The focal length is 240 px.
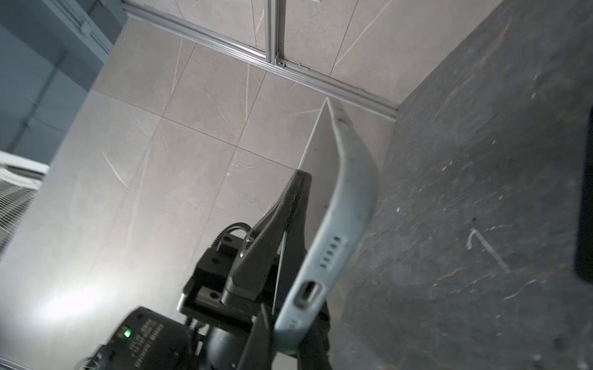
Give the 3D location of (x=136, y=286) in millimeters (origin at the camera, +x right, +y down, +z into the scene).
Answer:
(-447, 265, 634)

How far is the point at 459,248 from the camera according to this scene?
1.023 ft

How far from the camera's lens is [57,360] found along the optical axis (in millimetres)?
584

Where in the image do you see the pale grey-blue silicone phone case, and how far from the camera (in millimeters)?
(354, 188), 60 millimeters

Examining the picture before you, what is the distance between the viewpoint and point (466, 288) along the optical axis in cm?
27.9

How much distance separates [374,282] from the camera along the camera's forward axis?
1.613 feet

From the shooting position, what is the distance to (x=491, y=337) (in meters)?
0.233

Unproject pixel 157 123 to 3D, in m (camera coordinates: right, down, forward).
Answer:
(-0.437, -0.179, 0.720)

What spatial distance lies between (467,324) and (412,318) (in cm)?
9.7

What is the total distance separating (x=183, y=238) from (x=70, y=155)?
421mm

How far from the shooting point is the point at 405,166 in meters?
0.535

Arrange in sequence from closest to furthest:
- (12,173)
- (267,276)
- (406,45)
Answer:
(267,276) → (406,45) → (12,173)

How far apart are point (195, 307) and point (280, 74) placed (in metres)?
0.758

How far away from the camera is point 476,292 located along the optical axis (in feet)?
0.874

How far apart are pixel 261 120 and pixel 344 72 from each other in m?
0.287

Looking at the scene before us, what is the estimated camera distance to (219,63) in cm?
77.2

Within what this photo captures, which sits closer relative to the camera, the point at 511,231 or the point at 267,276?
the point at 267,276

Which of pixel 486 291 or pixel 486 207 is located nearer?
pixel 486 291
